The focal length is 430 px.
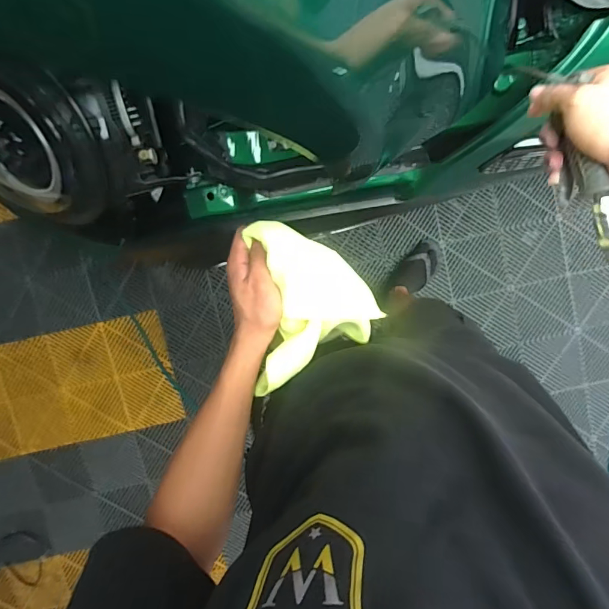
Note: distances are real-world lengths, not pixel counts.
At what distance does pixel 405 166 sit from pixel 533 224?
969 mm

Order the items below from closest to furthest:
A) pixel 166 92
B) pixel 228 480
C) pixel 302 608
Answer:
pixel 302 608 → pixel 228 480 → pixel 166 92

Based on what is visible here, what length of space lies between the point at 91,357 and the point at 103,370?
0.200 feet

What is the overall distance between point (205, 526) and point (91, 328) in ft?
4.05

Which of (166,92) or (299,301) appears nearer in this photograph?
(299,301)

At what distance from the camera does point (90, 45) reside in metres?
0.55

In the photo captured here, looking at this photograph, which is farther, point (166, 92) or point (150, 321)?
point (150, 321)

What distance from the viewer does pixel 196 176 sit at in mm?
654

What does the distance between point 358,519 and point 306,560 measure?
0.114 feet

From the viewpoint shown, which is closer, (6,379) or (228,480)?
(228,480)

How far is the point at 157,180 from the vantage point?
0.65m

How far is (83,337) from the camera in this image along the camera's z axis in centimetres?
147.6

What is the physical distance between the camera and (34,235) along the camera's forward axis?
1410mm

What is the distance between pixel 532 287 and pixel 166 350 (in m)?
1.27

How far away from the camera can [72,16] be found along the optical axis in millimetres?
512

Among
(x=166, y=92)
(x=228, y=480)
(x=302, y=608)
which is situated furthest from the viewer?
(x=166, y=92)

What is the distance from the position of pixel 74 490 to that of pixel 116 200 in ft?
4.28

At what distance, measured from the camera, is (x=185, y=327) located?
1481mm

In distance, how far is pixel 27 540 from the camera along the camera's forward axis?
60.08 inches

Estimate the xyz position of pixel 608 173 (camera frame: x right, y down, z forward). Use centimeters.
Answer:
(27.3, -11.8, 38.4)

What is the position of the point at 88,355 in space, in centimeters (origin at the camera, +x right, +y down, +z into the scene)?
(-74.8, 17.8, 148.1)

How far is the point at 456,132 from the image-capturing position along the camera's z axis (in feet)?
2.18

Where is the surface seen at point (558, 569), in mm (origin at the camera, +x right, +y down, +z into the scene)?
(117, 122, 197)
